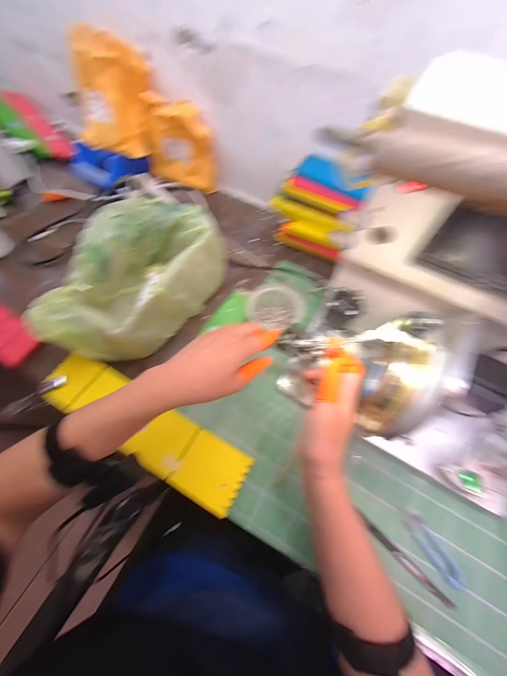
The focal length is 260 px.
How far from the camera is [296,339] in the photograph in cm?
34.5

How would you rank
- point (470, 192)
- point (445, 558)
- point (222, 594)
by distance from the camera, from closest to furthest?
1. point (470, 192)
2. point (445, 558)
3. point (222, 594)

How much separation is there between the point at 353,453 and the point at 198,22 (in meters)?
0.78

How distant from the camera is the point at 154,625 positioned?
1.111 ft

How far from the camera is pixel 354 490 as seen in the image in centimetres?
38.4

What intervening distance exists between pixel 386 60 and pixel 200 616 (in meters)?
0.85

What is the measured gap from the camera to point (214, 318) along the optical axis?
495 millimetres

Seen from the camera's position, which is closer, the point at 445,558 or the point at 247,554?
the point at 445,558

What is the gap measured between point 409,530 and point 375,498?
0.05 meters

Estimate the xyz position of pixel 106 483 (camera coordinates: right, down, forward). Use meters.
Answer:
(-0.170, 0.168, 0.297)

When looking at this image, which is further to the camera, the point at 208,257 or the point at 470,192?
the point at 208,257

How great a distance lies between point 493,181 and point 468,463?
16.49 inches

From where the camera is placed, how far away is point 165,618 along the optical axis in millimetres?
346

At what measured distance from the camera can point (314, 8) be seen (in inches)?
15.10

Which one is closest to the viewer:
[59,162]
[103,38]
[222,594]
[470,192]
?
[470,192]

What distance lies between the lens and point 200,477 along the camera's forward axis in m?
0.37

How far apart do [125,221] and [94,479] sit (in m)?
0.39

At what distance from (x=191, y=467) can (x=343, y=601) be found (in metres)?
0.23

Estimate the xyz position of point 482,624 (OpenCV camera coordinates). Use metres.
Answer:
(0.286, 0.357, 0.321)

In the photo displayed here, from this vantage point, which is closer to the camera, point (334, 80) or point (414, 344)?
point (414, 344)

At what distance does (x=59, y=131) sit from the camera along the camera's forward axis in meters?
0.77

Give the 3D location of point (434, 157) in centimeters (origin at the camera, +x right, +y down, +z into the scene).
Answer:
(8.1, -8.1, 11.6)

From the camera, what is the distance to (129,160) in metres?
0.67
